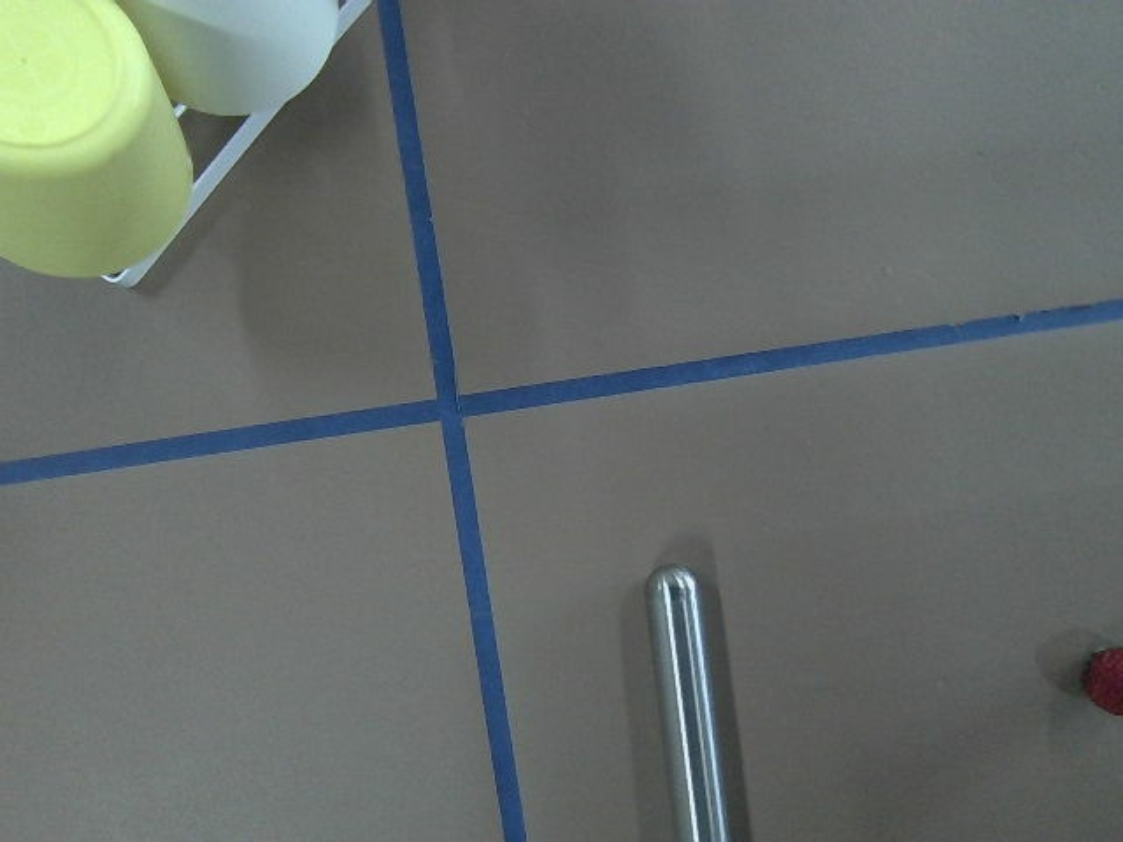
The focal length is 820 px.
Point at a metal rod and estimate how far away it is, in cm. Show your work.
Position in the image: (672, 586)
Opposite edges: (662, 708), (710, 702)
Apparent size = √((710 - 662)² + (708 - 702)²) = 48 px
Actual size ≈ 2.2 cm
Depth = focal length × actual size / apparent size = 820 × 2.2 / 48 = 37.6 cm
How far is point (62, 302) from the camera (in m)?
0.350
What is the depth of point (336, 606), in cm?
36.0
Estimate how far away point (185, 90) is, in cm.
26.2
